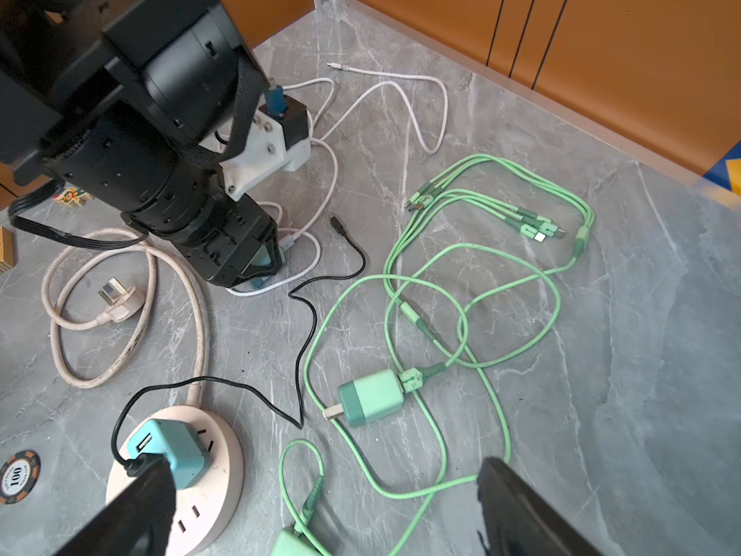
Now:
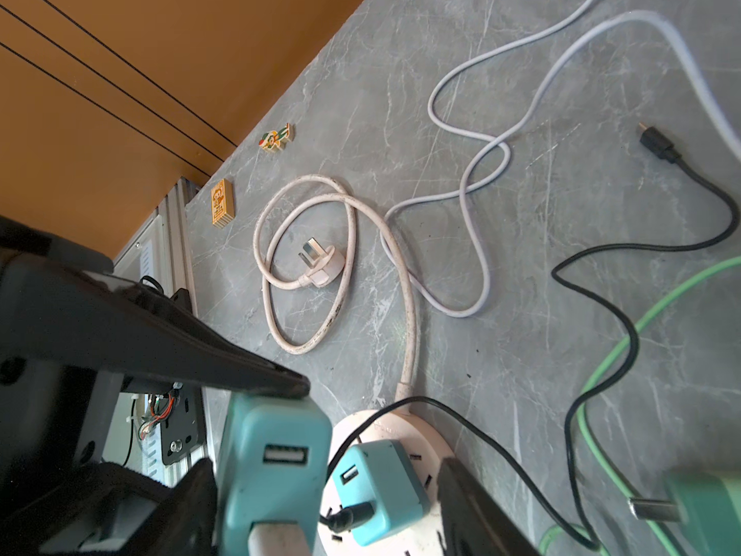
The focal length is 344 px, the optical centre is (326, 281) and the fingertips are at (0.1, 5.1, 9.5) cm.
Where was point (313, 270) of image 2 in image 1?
[113, 306]
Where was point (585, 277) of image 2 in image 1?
[307, 295]
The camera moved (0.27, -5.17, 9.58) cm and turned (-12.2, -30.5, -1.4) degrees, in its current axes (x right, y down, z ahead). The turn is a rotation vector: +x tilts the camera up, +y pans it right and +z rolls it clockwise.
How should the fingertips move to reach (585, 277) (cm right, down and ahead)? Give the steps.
Same point in image 1: (307, 295)
Lens distortion: small
Corrected for the turn = (307, 295) rotated by (12.2, 30.5, 1.4) degrees = (507, 218)
Parallax in x = 507 - 585 = -78 px
Pixels from centre = 507 - 326 = 181 px
Depth = (focal length × move right - pixels from centre × move ahead) / parallax = (344 × 0.27 - 181 × 9.58) / (-78) = (92.88 - 1733.98) / (-78) = -1641.1 / (-78) = 21.0 cm
Right of the camera = (x - centre x) × depth / focal length = (585 - 326) × 21.0 / 344 = 15.8 cm
Down from the camera = (y - centre y) × depth / focal length = (277 - 281) × 21.0 / 344 = -0.2 cm
From the fingertips = (right, down, depth) - fingertips = (15.8, -0.2, 21.0) - (0.1, 5.1, 9.5) = (15.7, -5.3, 11.5) cm
Between the fingers? no
